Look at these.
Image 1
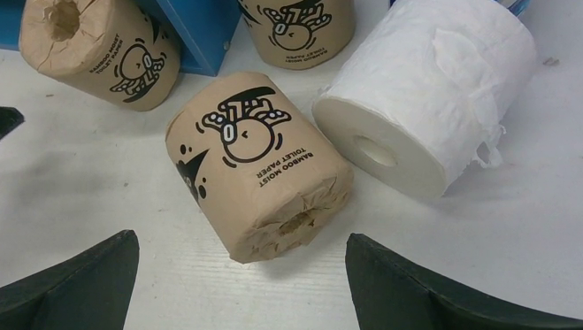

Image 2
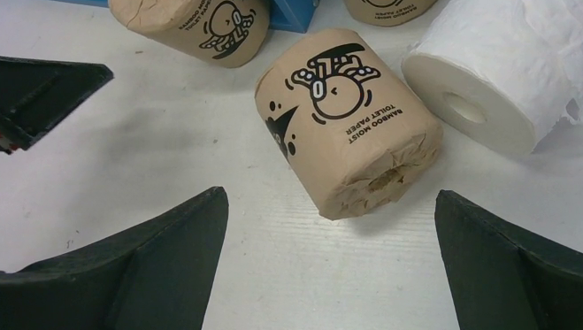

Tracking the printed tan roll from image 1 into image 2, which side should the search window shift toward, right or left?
Right.

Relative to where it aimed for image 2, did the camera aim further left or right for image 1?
Right.

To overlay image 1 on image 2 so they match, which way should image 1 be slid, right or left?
Right.

